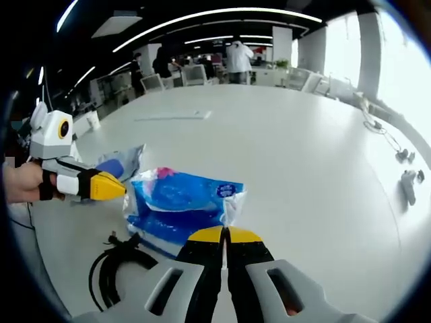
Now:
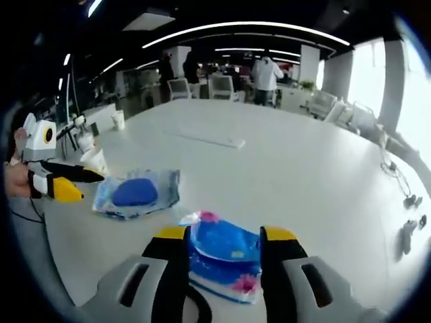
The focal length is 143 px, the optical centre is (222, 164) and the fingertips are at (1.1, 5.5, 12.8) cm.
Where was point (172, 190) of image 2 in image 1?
[134, 161]
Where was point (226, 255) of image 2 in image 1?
[182, 206]
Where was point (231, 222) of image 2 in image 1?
[190, 173]
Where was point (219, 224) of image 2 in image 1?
[175, 177]
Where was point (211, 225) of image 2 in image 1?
[167, 180]
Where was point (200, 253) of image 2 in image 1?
[151, 208]
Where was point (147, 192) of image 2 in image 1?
[114, 169]
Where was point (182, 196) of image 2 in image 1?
[143, 164]
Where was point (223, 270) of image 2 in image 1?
[179, 223]
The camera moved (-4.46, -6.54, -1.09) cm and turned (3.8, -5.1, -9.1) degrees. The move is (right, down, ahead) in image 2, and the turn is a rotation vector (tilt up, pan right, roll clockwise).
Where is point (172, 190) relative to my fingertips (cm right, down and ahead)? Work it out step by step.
In image 1: (134, 161)
Lens distortion: too large to triangulate
Depth by eye ≈ 25.4 cm
Right of the camera ≈ -9.5 cm
Down from the camera ≈ 4.9 cm
Offset = (right, down, depth) - fingertips = (-9.5, 4.9, 25.4) - (1.1, 5.5, 12.8) = (-10.6, -0.6, 12.6) cm
Would the fingertips close on that exact spot? no
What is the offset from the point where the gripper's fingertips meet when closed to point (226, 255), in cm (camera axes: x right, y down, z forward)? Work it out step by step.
In image 1: (182, 206)
Lens distortion: too large to triangulate
Depth by eye ≈ 15.6 cm
Right of the camera ≈ 0.5 cm
Down from the camera ≈ 11.7 cm
Offset = (right, down, depth) - fingertips = (0.5, 11.7, 15.6) - (1.1, 5.5, 12.8) = (-0.6, 6.2, 2.8) cm
Would the fingertips close on that exact spot? no
